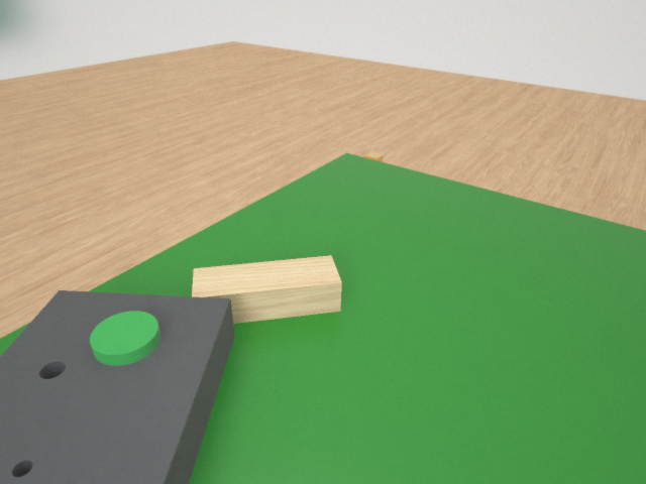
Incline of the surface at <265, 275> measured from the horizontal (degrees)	0°
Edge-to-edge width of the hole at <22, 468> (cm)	1.0 cm
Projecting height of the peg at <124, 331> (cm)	1.0 cm
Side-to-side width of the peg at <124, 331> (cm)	4.8 cm
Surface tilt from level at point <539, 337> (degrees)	0°
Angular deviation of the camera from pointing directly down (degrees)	58°
